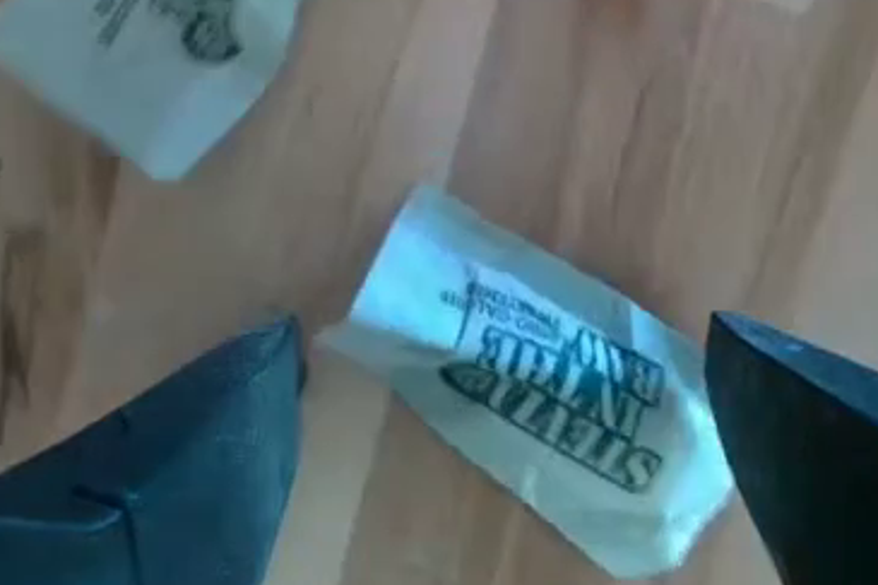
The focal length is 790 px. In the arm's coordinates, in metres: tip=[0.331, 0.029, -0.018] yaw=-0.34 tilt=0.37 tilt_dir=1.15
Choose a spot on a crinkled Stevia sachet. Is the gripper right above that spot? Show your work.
Crinkled Stevia sachet: pixel (537, 371)
Spot straight below the gripper: (515, 341)
Error right in the picture ~ 0.002 m
Error up in the picture ~ -0.002 m
Picture right, in the arm's axes = (cos(yaw), sin(yaw)) = (cos(-0.34), sin(-0.34)) = (0.943, -0.333)
Picture up, in the arm's axes = (-sin(yaw), cos(yaw)) = (0.333, 0.943)
Move = error right * picture right + error up * picture up = 0.002 * (0.943, -0.333) + (-0.002) * (0.333, 0.943) = (0.001, -0.003) m
Target = tip + move = (0.331, 0.029) + (0.001, -0.003) = (0.332, 0.026) m
Distance to move = sqrt(0.001**2 + (-0.003)**2) = 0.003 m
Lined up (within 0.02 m)? 0.003 < 0.02, so yes
